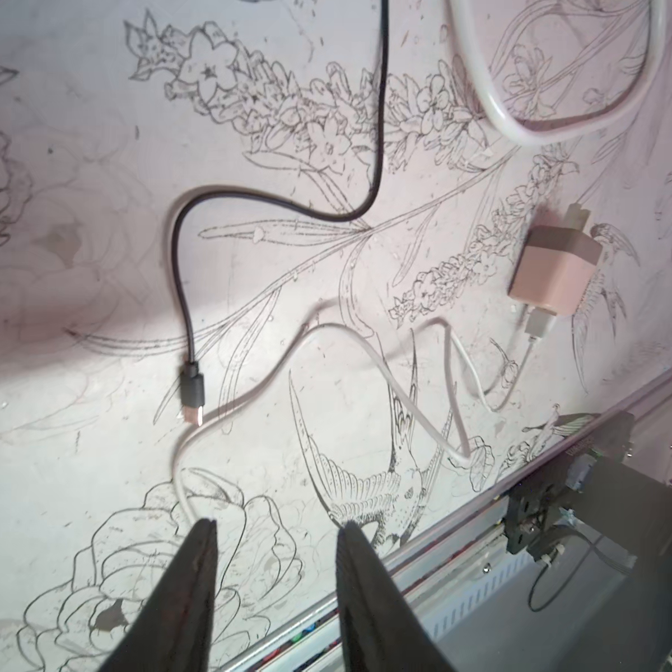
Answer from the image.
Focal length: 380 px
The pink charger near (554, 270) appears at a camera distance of 22.3 centimetres.
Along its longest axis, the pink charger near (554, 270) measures 6.2 centimetres.
